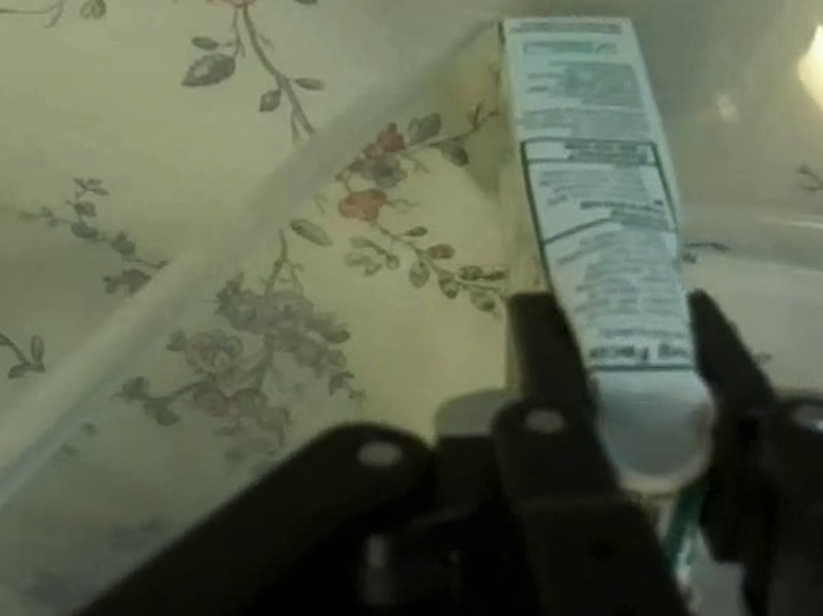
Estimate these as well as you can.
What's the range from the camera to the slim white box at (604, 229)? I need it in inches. The camera is 6in from the slim white box at (604, 229).
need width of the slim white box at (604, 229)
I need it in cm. I'd say 2cm.
